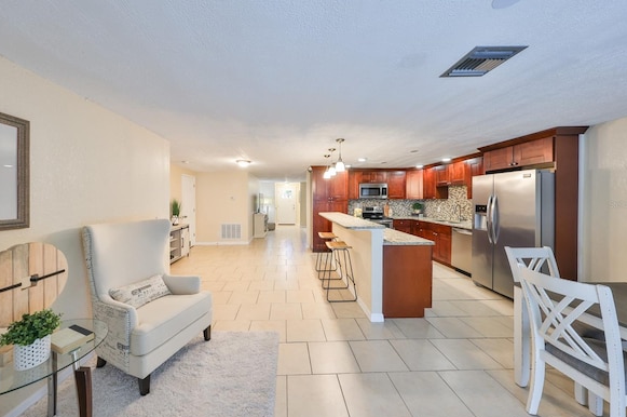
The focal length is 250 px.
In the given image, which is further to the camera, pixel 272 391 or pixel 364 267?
pixel 364 267

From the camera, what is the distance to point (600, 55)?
5.20 ft

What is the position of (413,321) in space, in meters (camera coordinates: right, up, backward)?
(1.15, -1.31, -3.04)

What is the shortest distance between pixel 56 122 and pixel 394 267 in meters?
3.47

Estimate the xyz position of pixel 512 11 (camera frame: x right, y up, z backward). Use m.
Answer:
(0.90, 0.90, -1.19)

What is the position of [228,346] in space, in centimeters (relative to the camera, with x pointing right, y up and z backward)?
(-81, -130, -239)

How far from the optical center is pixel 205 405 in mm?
1707

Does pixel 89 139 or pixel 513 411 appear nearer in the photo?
pixel 513 411

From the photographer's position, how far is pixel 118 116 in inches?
98.5

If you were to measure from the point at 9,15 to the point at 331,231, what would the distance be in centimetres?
569

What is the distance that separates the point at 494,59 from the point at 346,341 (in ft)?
8.31

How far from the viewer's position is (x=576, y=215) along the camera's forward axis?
3.28 meters

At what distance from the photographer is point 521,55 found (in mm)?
1565

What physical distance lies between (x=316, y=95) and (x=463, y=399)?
2504 millimetres

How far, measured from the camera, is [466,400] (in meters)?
1.87

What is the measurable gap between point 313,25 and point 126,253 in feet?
7.77

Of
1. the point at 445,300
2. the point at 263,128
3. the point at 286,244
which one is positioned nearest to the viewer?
the point at 263,128

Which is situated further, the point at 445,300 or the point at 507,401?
the point at 445,300

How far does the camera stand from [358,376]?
2.06 metres

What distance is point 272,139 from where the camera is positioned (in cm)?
354

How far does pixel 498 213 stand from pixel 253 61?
12.5ft

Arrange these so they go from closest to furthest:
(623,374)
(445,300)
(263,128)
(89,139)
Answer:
(623,374) → (89,139) → (263,128) → (445,300)

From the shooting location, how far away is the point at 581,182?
3.25m
